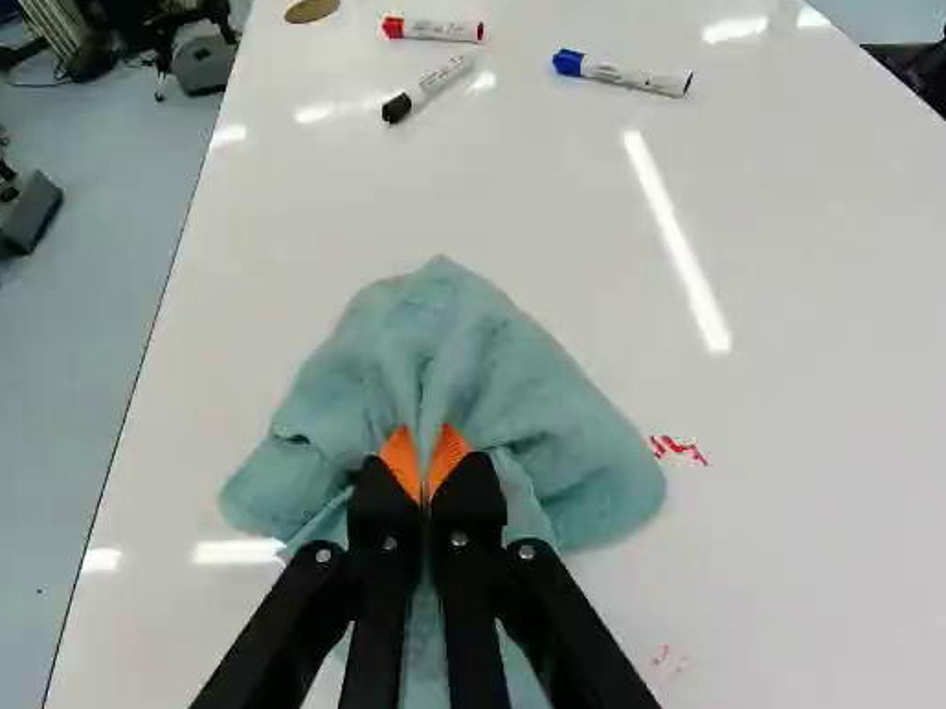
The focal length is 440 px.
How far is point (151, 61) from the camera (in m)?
2.57
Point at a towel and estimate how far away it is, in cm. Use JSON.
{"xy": [577, 450], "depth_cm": 18.4}
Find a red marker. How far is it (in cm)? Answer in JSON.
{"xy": [417, 28], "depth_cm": 47.2}
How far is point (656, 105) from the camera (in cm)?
35.4
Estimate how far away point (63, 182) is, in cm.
201.9
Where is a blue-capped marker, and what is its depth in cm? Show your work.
Position in the image: (570, 63)
Edge pixels: (551, 60), (689, 86)
Apparent size = √((689 - 551)² + (86 - 60)²) = 140 px
Physical size ≈ 11.9 cm
Distance = focal length × physical size / apparent size = 440 × 11.9 / 140 = 37.4 cm
